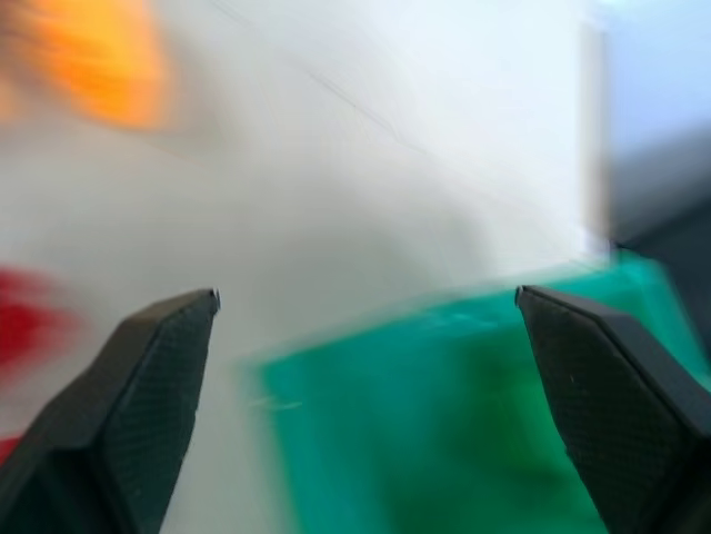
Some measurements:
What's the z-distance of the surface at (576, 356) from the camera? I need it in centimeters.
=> Depth: 7.8 centimeters.
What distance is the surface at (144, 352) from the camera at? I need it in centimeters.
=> Roughly 6.8 centimeters from the viewpoint.
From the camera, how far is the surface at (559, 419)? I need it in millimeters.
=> About 86 millimeters from the camera.
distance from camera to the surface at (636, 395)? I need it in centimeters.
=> Maybe 6.4 centimeters.
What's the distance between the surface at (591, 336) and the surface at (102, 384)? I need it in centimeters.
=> Approximately 7.7 centimeters.
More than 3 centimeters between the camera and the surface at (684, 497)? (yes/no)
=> yes
